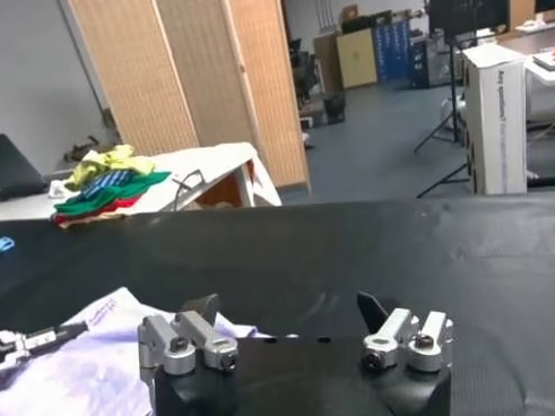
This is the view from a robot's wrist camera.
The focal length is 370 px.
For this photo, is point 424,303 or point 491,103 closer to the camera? Of point 424,303 and point 491,103, the shallower in depth is point 424,303.
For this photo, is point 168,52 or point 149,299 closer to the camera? Of point 168,52 and point 149,299, the shallower in depth is point 149,299.
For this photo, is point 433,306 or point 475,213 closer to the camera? Of point 433,306 and point 475,213, the shallower in depth is point 433,306.
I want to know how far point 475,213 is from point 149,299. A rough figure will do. In the real scene, point 475,213 and point 149,299 are separated by 19 in, point to point.
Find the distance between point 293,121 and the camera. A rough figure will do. Relative to the camera, point 293,121 sits at a depth of 108 in.
